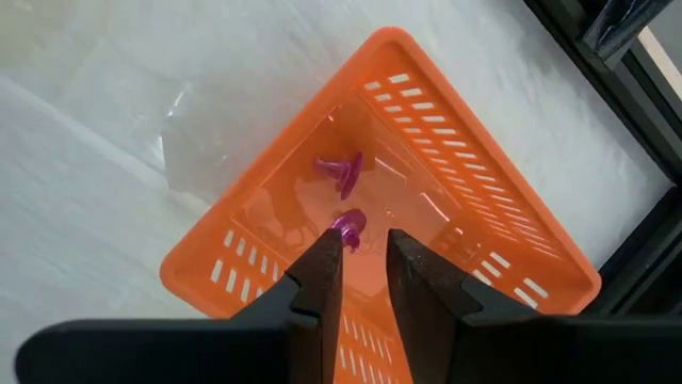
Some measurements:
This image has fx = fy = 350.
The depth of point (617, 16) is 16.0 centimetres.
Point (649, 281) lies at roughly 22.4 centimetres from the camera.
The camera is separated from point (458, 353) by 6.2 centimetres.
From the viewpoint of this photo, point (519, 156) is 19.7 centimetres away.
